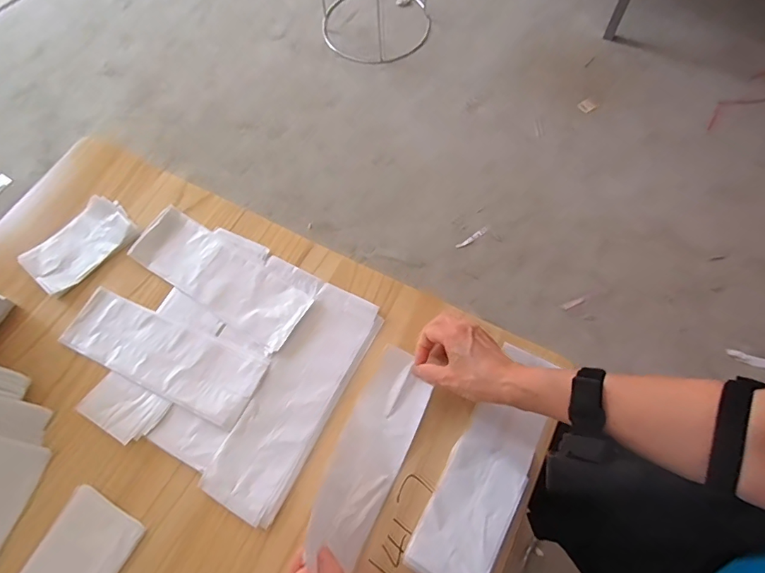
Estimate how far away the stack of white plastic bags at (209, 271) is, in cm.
57.0
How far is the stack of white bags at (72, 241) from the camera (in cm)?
59.6
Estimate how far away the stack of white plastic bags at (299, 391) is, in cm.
50.9
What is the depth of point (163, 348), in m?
0.525
